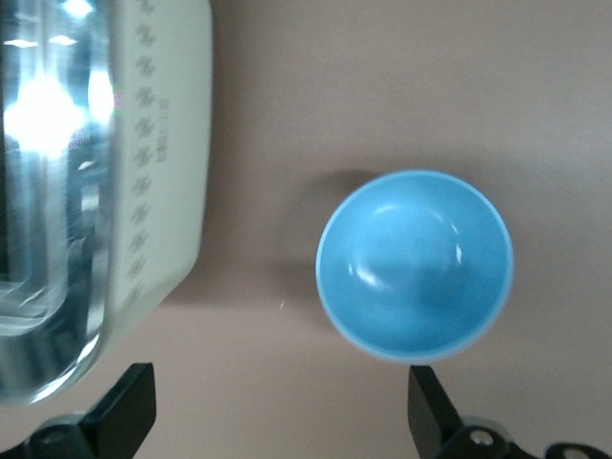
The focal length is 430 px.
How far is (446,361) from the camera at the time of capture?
1.193 feet

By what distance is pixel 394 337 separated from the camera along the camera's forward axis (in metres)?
0.321

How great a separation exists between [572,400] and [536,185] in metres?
0.190

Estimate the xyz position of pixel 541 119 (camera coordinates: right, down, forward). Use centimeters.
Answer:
(18.0, -8.4, 32.7)

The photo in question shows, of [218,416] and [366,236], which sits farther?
[218,416]

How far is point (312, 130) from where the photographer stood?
0.333 m

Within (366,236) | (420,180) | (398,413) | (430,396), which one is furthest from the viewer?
(398,413)

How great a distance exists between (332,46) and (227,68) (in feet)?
0.264

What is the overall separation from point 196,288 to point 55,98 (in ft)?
0.716

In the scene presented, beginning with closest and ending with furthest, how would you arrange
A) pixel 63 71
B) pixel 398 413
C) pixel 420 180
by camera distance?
pixel 63 71 < pixel 420 180 < pixel 398 413

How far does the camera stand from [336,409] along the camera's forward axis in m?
0.373

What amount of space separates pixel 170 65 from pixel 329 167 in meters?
0.151

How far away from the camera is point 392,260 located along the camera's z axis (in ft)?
1.102

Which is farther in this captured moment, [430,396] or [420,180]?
[420,180]

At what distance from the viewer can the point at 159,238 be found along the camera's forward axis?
230 mm

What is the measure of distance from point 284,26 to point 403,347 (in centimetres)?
25.3

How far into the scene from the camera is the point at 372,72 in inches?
12.76

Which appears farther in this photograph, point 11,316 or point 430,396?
point 11,316

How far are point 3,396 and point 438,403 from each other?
18.0 centimetres

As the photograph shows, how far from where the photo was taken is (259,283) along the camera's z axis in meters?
0.355

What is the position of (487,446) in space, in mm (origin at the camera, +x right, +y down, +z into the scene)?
(43, 51, 100)

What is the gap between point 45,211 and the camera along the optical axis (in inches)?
6.71

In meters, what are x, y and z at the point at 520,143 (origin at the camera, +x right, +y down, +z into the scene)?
(0.166, -0.066, 0.330)
